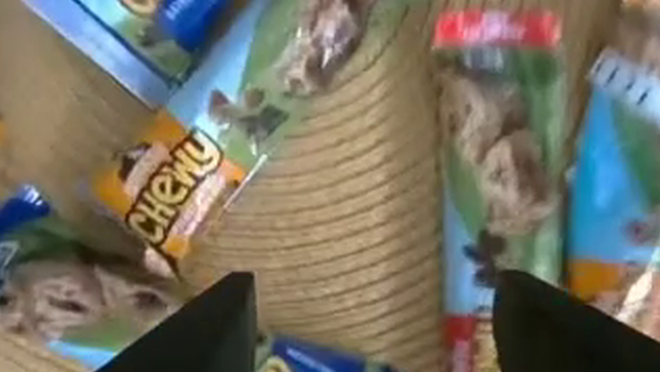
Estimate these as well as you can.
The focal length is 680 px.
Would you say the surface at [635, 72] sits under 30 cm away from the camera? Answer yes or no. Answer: Yes
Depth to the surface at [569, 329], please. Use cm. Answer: Approx. 8.3 cm
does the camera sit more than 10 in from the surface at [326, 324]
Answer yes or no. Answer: No
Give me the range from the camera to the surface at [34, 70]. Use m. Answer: Approx. 0.190 m
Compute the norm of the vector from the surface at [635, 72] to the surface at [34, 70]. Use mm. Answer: Approx. 177 mm
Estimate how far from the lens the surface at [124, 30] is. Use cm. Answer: Approx. 19.0 cm
